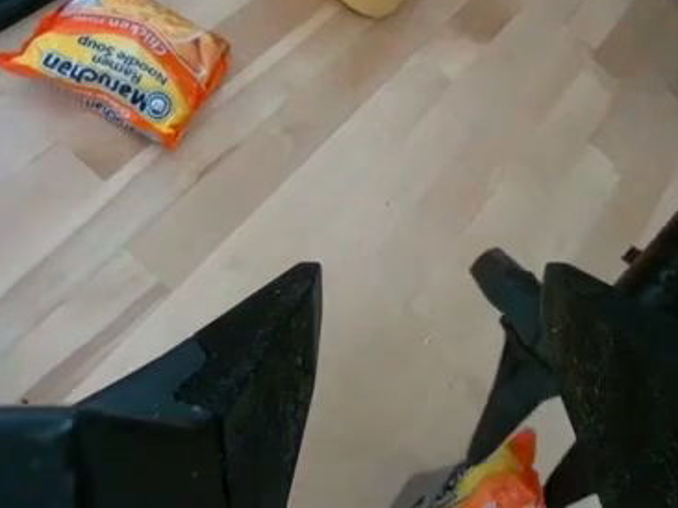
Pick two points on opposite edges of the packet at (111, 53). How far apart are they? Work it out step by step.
Real size ≈ 12.7 cm
Endpoints: (47, 15), (200, 105)
Size in the image = sqrt((200 - 47)^2 + (105 - 15)^2) = 178 px
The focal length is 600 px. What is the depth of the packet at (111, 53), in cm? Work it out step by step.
Depth = focal length * real size / size in the image = 600 * 12.7 / 178 = 42.8 cm
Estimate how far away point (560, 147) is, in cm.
59.4
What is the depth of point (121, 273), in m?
0.418
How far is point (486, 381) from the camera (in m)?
0.470
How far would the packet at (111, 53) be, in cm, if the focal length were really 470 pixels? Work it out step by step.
Depth = focal length * real size / size in the image = 470 * 12.7 / 178 = 33.5 cm
